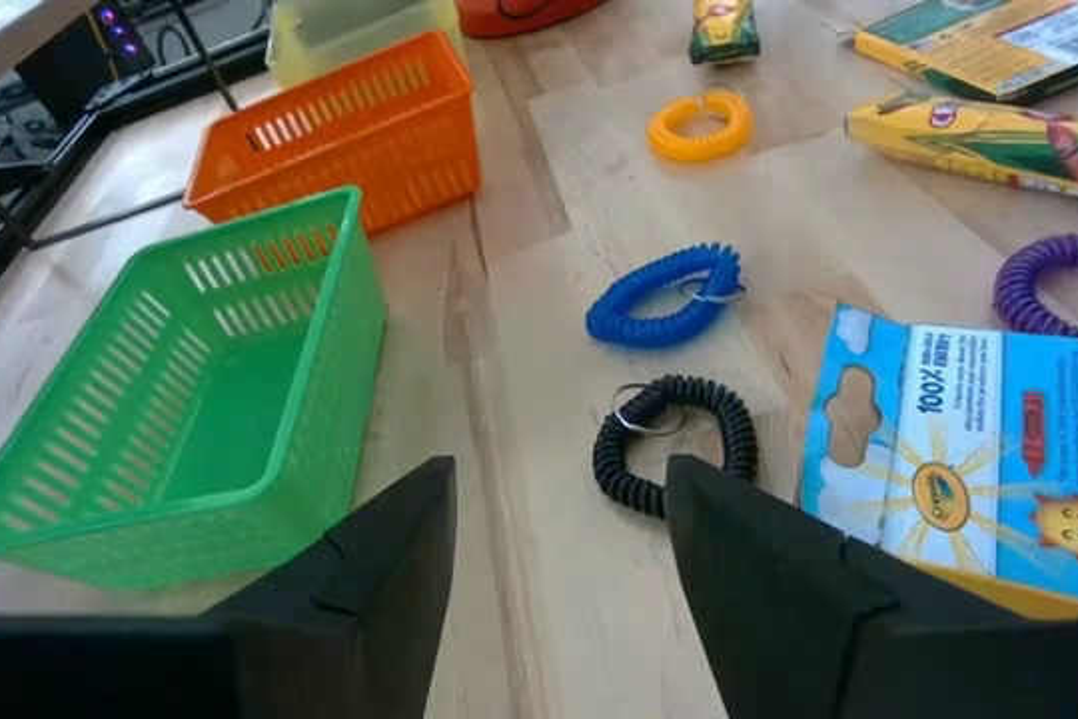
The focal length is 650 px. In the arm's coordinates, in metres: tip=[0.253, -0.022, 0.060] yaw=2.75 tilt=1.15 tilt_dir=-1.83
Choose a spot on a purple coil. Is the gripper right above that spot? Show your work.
Purple coil: at (1067, 250)
Going straight down, the gripper lands at: (639, 653)
Error right in the image: about 0.152 m
Error up in the image: about 0.105 m
Image right, in the arm's axes = (cos(yaw), sin(yaw)) = (cos(2.75), sin(2.75)) = (-0.924, 0.382)
Image up, in the arm's axes = (-sin(yaw), cos(yaw)) = (-0.382, -0.924)
Move = error right * image right + error up * image up = 0.152 * (-0.924, 0.382) + 0.105 * (-0.382, -0.924) = (-0.181, -0.039) m
Target = tip + move = (0.253, -0.022) + (-0.181, -0.039) = (0.072, -0.061) m
Distance to move = sqrt((-0.181)^2 + (-0.039)^2) = 0.185 m
Lined up (within 0.02 m)? 0.185 >= 0.02, so no
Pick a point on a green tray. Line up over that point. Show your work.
Green tray: at (170, 476)
Going straight down, the gripper lands at: (639, 653)
Error right in the image: about -0.175 m
Error up in the image: about 0.087 m
Image right, in the arm's axes = (cos(yaw), sin(yaw)) = (cos(2.75), sin(2.75)) = (-0.924, 0.382)
Image up, in the arm's axes = (-sin(yaw), cos(yaw)) = (-0.382, -0.924)
Move = error right * image right + error up * image up = -0.175 * (-0.924, 0.382) + 0.087 * (-0.382, -0.924) = (0.128, -0.147) m
Target = tip + move = (0.253, -0.022) + (0.128, -0.147) = (0.381, -0.169) m
Distance to move = sqrt(0.128^2 + (-0.147)^2) = 0.195 m
Lined up to begin with (within 0.02 m)? 0.195 >= 0.02, so no
